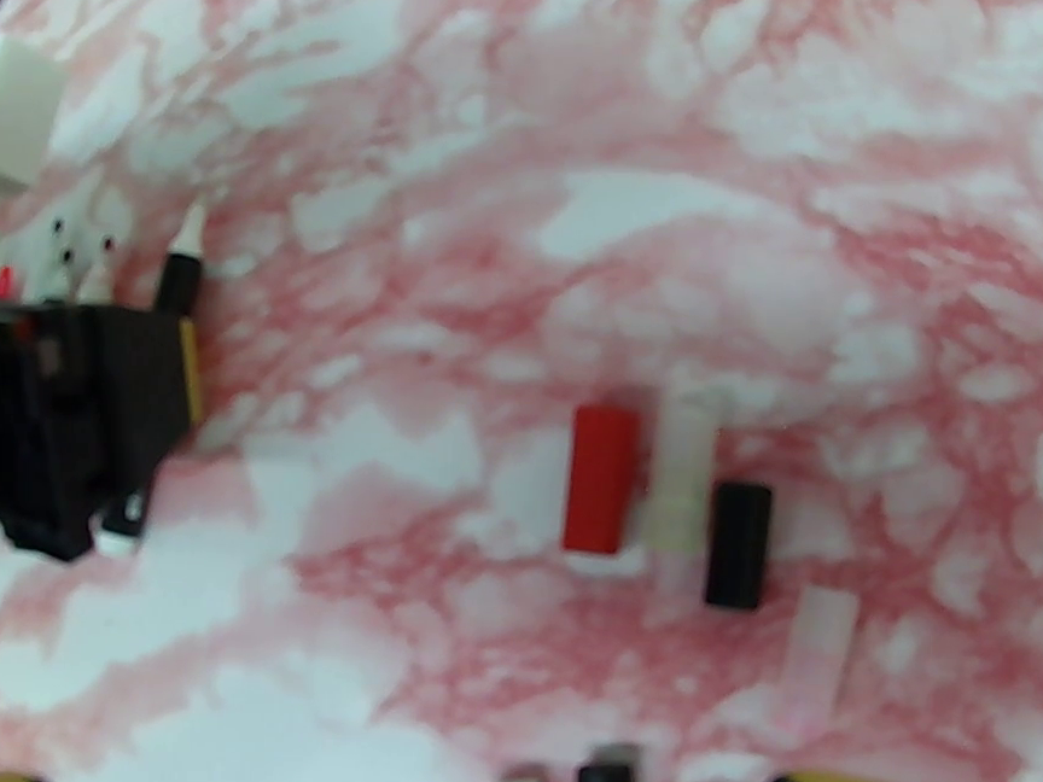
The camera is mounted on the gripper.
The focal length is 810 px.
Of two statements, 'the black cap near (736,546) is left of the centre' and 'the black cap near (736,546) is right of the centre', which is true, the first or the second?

the second

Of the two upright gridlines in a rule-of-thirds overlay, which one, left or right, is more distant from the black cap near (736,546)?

left

